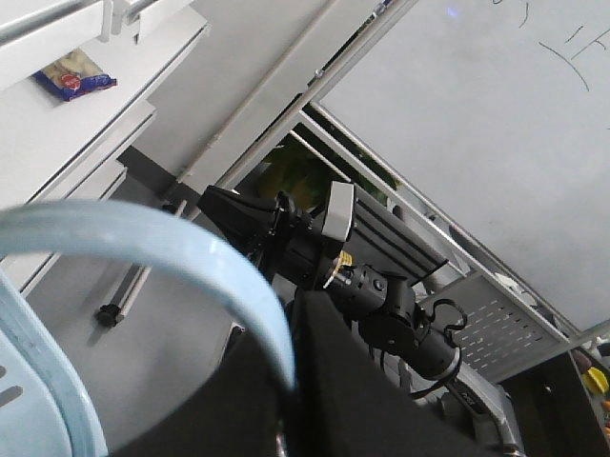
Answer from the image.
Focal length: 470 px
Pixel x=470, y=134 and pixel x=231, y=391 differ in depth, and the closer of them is pixel x=231, y=391.
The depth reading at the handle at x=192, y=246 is 80 millimetres.
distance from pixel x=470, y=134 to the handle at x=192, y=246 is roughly 1079 millimetres
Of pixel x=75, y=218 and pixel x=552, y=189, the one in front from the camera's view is pixel x=75, y=218.
